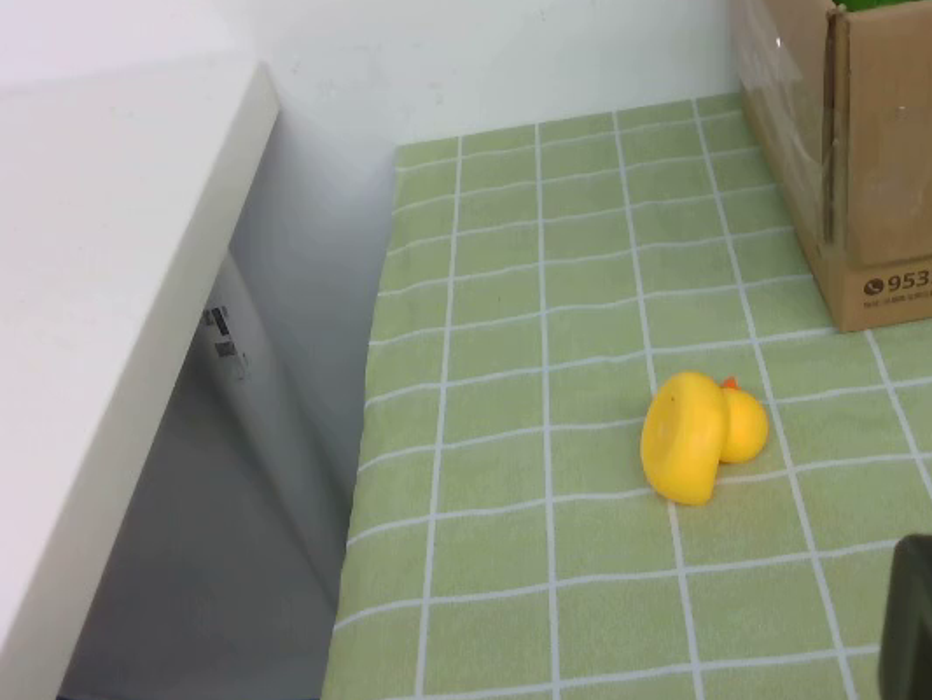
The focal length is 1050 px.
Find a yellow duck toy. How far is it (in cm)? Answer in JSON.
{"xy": [702, 422], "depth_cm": 40.0}
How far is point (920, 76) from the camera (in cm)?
38.2
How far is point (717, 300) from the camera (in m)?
0.501
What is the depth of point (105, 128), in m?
0.596
